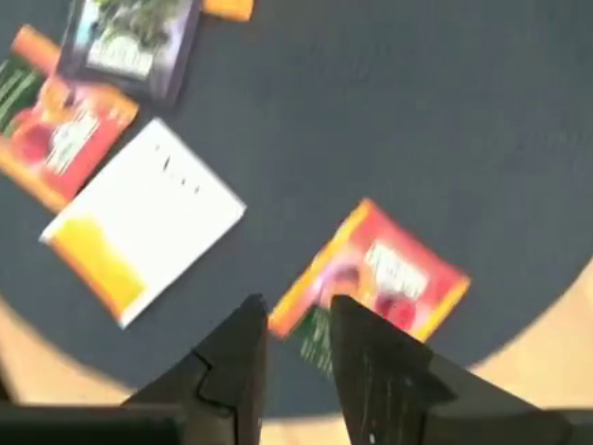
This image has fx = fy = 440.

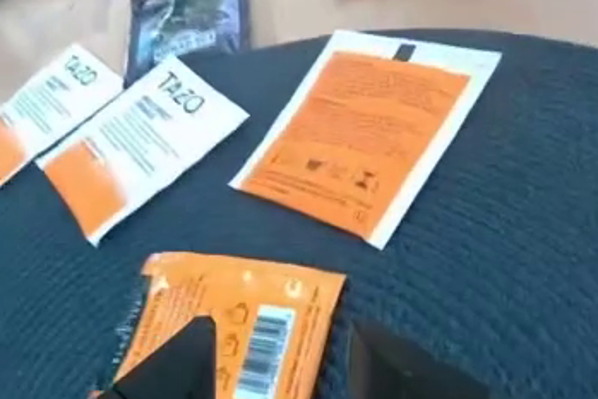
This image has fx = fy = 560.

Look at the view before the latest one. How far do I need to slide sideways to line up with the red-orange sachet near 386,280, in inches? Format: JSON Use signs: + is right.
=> {"right_in": 1.9}
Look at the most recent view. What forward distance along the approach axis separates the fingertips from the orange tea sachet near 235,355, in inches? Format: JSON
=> {"value_in": 2.1}
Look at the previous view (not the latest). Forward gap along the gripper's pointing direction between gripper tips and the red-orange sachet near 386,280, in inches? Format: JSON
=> {"value_in": 3.9}
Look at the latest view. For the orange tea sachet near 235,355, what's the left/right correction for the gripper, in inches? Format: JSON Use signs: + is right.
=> {"right_in": -0.4}
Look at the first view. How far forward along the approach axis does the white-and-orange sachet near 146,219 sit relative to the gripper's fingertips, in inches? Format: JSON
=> {"value_in": 4.5}
